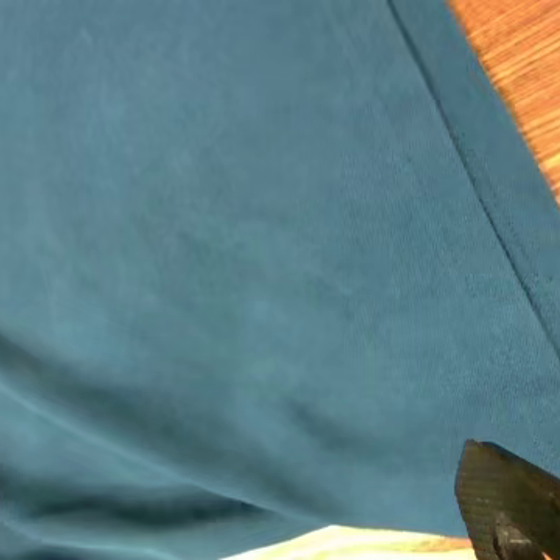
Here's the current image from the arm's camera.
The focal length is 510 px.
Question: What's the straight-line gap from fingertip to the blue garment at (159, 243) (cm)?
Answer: 18.0

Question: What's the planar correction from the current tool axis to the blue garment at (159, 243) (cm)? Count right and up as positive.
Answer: [-4.1, -2.1]

